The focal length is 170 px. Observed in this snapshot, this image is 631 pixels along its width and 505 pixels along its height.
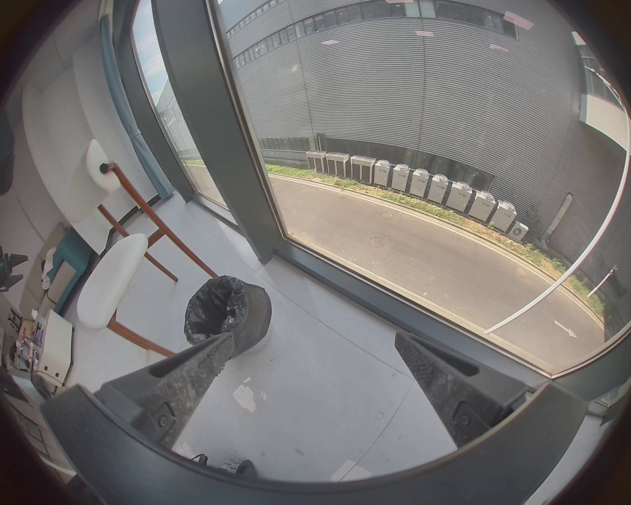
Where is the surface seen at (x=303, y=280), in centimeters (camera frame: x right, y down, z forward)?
(-4.7, 12.2, 73.3)

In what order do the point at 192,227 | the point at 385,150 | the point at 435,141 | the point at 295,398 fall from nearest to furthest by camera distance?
the point at 435,141 < the point at 385,150 < the point at 295,398 < the point at 192,227

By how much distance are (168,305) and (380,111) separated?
1.188 metres

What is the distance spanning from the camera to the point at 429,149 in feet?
0.795

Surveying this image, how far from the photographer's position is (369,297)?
1.904 feet

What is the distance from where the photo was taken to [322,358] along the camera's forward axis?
520mm

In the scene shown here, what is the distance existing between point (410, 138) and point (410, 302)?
1.670ft

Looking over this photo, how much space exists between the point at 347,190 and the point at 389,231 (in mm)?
158

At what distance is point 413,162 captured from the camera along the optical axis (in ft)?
0.910

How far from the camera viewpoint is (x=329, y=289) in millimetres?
686

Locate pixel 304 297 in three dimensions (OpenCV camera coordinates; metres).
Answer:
(-0.041, 0.183, 0.681)

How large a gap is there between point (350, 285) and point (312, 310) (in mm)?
174

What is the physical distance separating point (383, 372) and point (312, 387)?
0.762 ft

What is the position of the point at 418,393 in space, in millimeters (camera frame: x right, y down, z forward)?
(329, 446, 385)

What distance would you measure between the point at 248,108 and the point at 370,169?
0.414 metres

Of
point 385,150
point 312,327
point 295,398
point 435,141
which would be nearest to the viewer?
point 435,141

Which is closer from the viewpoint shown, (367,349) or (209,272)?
(367,349)

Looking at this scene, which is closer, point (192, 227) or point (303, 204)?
point (303, 204)

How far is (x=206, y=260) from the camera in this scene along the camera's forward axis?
36.14 inches

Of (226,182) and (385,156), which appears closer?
(385,156)

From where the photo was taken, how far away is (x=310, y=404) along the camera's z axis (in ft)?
1.396

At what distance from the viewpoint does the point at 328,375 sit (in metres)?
0.479

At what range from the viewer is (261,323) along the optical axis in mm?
453
